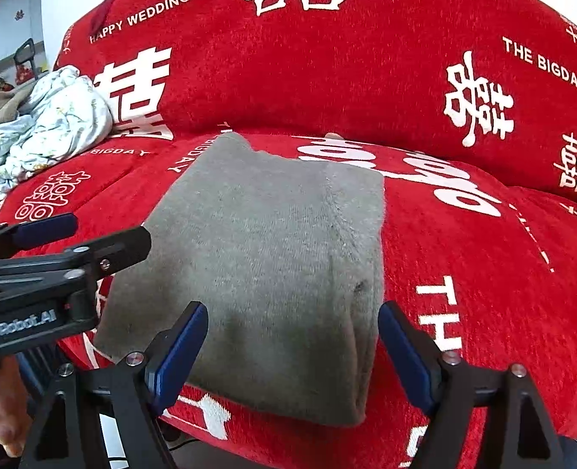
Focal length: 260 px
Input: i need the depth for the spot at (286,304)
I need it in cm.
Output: I'd estimate 15.1 centimeters.
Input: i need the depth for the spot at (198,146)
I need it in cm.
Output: I'd estimate 49.6 centimeters.
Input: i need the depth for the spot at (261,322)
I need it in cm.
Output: I'd estimate 14.6 centimeters.
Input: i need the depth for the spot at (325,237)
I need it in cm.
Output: I'd estimate 17.9 centimeters.
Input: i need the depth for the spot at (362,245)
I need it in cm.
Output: I'd estimate 16.3 centimeters.
